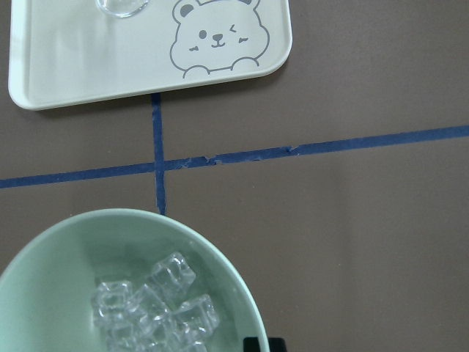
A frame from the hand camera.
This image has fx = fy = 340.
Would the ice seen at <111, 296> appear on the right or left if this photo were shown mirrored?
right

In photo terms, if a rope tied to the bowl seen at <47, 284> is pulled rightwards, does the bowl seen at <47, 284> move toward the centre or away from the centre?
toward the centre

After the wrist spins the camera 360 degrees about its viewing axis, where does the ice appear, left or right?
left

